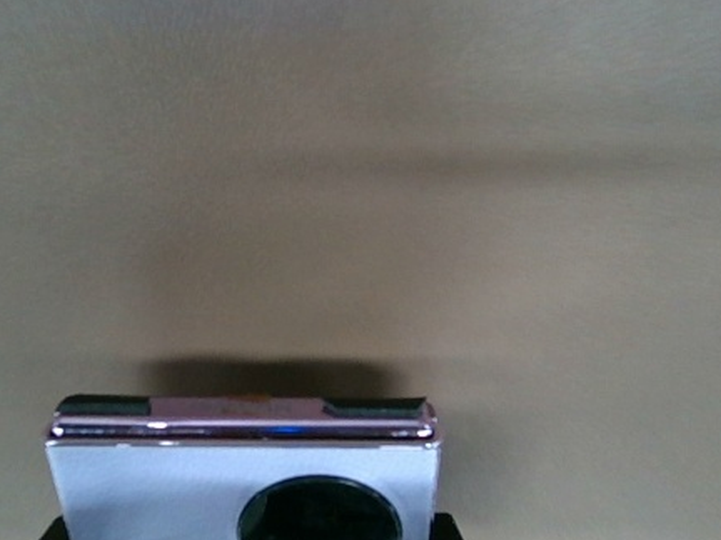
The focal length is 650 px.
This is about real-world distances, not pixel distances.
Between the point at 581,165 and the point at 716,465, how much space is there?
3.36 inches

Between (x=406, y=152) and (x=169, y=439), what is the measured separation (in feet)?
0.226

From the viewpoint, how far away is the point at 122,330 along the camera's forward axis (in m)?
0.137

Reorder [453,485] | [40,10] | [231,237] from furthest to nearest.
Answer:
1. [453,485]
2. [231,237]
3. [40,10]

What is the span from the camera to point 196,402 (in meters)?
0.123

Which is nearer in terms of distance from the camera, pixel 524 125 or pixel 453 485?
pixel 524 125

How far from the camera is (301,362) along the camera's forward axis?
0.466ft

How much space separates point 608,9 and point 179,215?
0.274ft

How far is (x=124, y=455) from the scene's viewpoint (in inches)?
4.61

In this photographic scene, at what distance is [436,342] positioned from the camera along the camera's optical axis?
0.140 m

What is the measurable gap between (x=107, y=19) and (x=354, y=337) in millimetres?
78

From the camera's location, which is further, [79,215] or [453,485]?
[453,485]

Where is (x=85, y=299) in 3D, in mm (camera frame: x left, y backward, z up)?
(59, -133, -6)

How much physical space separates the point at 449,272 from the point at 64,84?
81 millimetres

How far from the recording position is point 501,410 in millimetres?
149

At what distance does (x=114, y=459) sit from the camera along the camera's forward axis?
0.118 metres

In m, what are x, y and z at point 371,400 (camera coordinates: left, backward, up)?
(-0.002, -0.125, -0.025)

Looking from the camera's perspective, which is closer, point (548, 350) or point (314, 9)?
point (314, 9)

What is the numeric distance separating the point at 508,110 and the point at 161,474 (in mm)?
92

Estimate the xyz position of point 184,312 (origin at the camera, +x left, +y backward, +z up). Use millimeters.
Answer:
(38, -135, -9)

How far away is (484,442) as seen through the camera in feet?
0.503

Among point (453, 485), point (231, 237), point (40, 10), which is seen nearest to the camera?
point (40, 10)

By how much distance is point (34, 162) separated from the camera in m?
0.119
